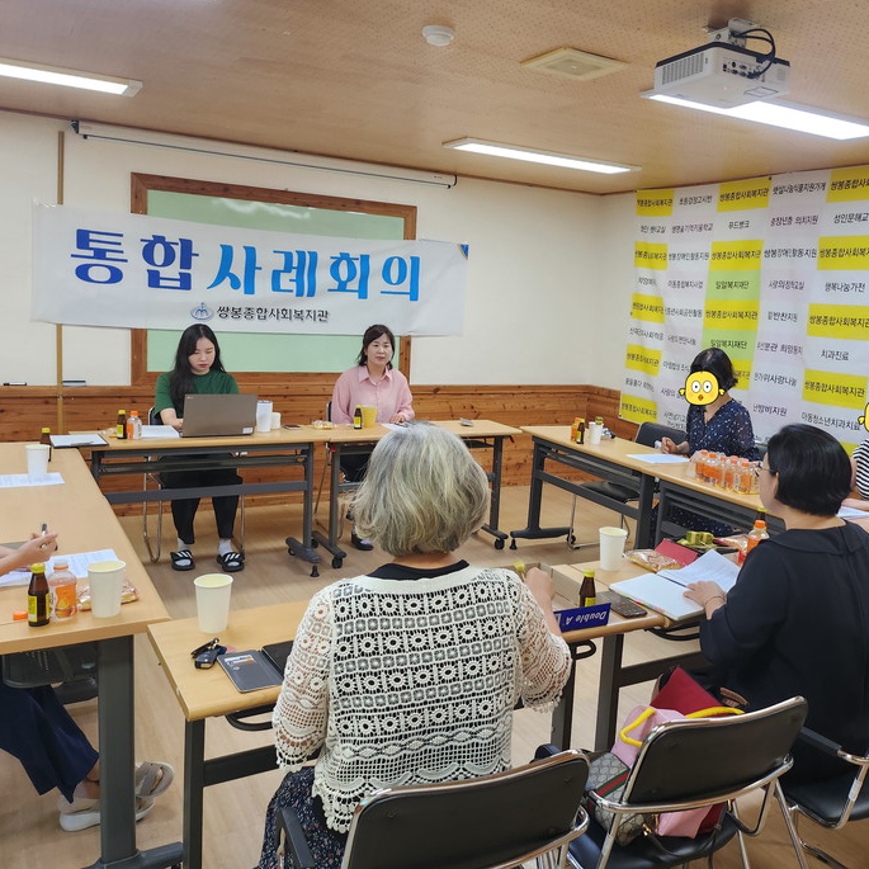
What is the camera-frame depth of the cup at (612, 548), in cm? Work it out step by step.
Edges: (612, 526), (612, 571)
Actual size across the line of sight ≈ 13.2 cm
Size in pixels = 571 - 526 = 45 px
Focal length ≈ 840 px
Depth = focal length * actual size / size in pixels = 840 * 13.2 / 45 = 246.4 cm
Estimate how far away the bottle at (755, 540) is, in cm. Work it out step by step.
Edges: (764, 520), (743, 560)
Actual size across the line of sight ≈ 14.8 cm
Size in pixels = sqrt((764 - 743)^2 + (560 - 520)^2) = 45 px
Depth = focal length * actual size / size in pixels = 840 * 14.8 / 45 = 276.3 cm
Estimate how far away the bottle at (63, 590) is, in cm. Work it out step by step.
Edges: (61, 561), (64, 619)
Actual size across the line of sight ≈ 13.2 cm
Size in pixels = sqrt((64 - 61)^2 + (619 - 561)^2) = 58 px
Depth = focal length * actual size / size in pixels = 840 * 13.2 / 58 = 191.2 cm
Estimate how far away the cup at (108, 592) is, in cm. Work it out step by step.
Edges: (106, 560), (106, 618)
Actual size across the line of sight ≈ 13.4 cm
Size in pixels = 618 - 560 = 58 px
Depth = focal length * actual size / size in pixels = 840 * 13.4 / 58 = 194.1 cm
